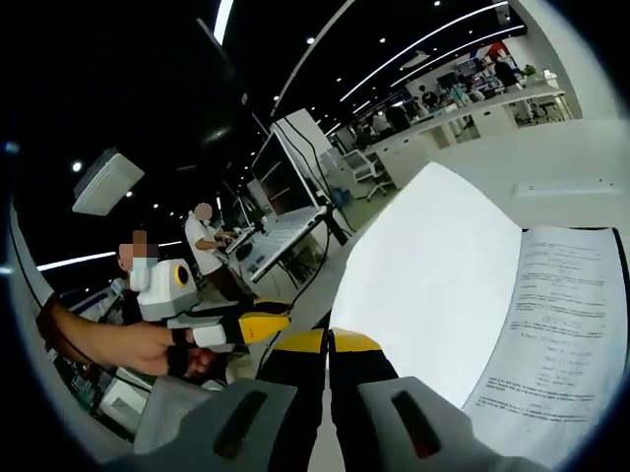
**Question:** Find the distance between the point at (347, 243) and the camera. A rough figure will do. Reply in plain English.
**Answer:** From the viewpoint of this photo, the point at (347, 243) is 608 mm away.

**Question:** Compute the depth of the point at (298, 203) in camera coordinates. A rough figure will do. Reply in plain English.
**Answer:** The point at (298, 203) has a depth from the camera of 575 mm.

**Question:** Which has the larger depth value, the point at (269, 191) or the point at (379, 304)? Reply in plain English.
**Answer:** Seen from the camera, of the point at (269, 191) and the point at (379, 304) the further one is the point at (269, 191).

